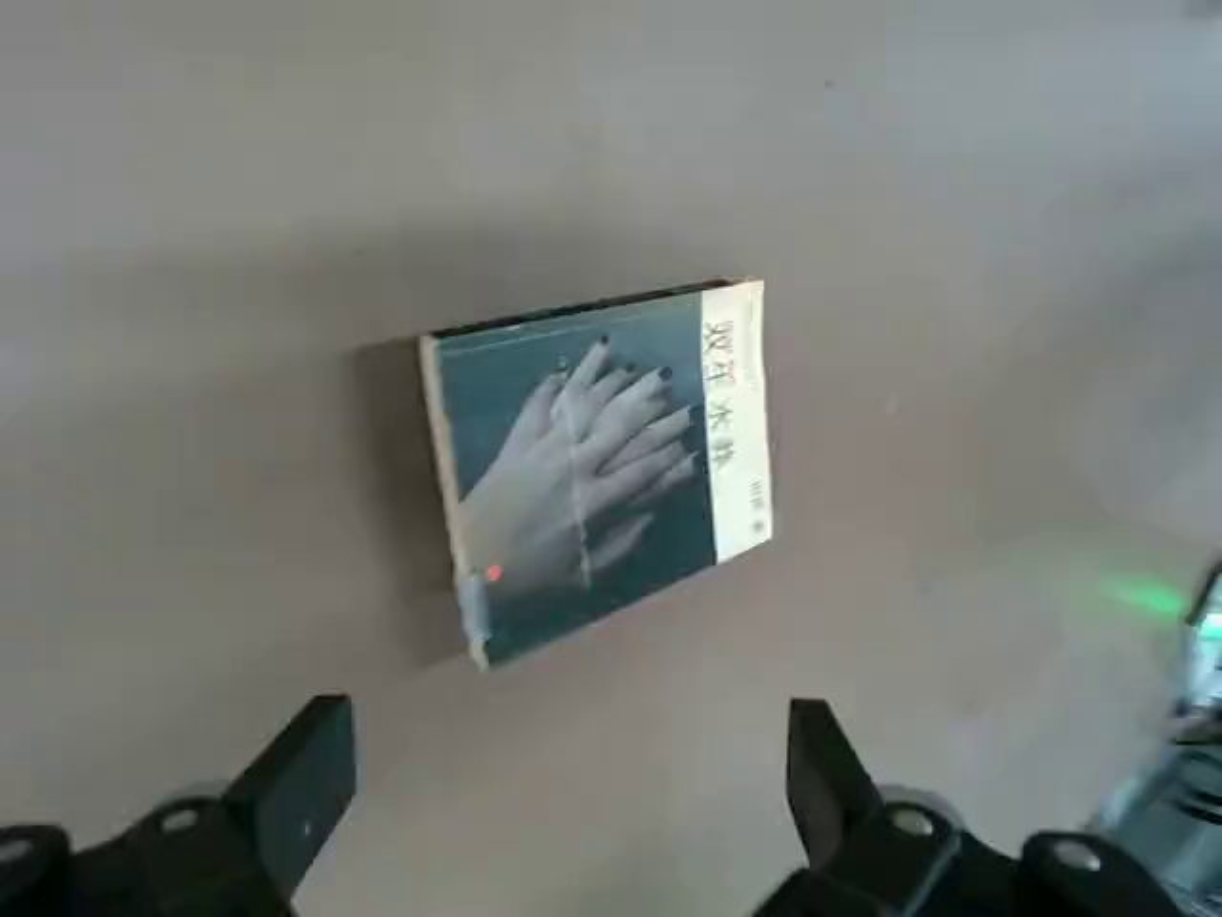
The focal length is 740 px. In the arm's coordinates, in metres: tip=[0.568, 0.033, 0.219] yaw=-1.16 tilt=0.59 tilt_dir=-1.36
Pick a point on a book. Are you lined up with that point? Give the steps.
Book: at (594, 467)
Where the gripper would land: (338, 484)
Offset right in the picture: about 0.122 m
Offset up in the picture: about -0.003 m
Picture right, in the arm's axes = (cos(yaw), sin(yaw)) = (cos(-1.16), sin(-1.16)) = (0.399, -0.917)
Picture up, in the arm's axes = (-sin(yaw), cos(yaw)) = (0.917, 0.399)
Move = offset right * picture right + offset up * picture up = 0.122 * (0.399, -0.917) + (-0.003) * (0.917, 0.399) = (0.046, -0.113) m
Target = tip + move = (0.568, 0.033) + (0.046, -0.113) = (0.614, -0.080) m
Length of the move = sqrt(0.046^2 + (-0.113)^2) = 0.122 m
Lined up (within 0.02 m)? 0.122 >= 0.02, so no
